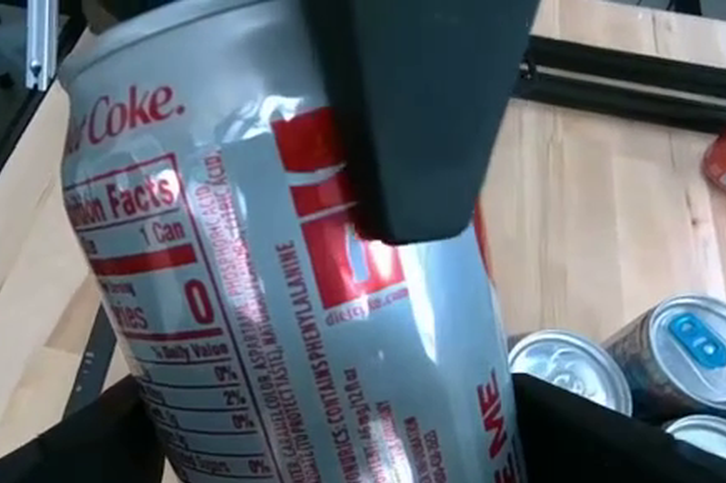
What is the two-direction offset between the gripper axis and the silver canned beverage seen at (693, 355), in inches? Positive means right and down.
(6.1, 1.7)
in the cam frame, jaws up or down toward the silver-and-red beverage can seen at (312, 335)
up
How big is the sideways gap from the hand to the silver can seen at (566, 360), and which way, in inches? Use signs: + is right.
4.1
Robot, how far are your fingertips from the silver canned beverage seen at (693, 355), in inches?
7.5
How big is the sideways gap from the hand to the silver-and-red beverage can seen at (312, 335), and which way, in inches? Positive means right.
-0.3
